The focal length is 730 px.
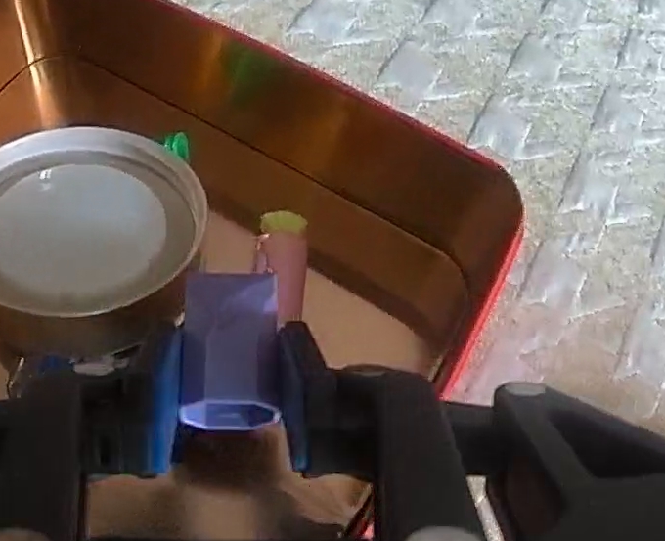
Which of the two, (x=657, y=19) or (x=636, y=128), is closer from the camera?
(x=636, y=128)

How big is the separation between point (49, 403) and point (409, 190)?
151 millimetres

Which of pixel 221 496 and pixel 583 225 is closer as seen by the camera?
pixel 221 496

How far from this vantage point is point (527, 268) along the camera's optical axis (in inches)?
9.85

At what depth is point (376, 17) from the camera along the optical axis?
0.298 m

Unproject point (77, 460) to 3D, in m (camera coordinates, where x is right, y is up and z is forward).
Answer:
(-0.027, -0.021, 0.073)

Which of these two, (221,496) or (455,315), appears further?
(455,315)

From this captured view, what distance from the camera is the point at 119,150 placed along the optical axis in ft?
0.705

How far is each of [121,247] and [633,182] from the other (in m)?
0.199

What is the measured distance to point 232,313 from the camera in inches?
5.71

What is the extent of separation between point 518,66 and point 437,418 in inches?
9.51

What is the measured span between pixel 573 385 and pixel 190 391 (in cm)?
14.6

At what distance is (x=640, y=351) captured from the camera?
0.242 metres

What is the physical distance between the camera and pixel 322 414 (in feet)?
0.343

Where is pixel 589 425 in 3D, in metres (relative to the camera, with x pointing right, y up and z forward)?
(0.032, -0.020, 0.086)

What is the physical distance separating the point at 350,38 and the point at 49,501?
0.257 meters

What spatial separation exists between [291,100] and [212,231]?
0.054 m

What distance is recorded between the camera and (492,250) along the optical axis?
0.660 feet

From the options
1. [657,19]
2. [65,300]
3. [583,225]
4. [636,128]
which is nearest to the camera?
[65,300]

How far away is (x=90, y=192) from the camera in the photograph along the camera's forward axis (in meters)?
0.207

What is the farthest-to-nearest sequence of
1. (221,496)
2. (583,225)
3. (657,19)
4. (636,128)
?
1. (657,19)
2. (636,128)
3. (583,225)
4. (221,496)

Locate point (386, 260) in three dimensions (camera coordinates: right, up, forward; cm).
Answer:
(1.7, 0.3, 23.5)

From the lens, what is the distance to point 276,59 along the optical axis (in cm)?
19.7
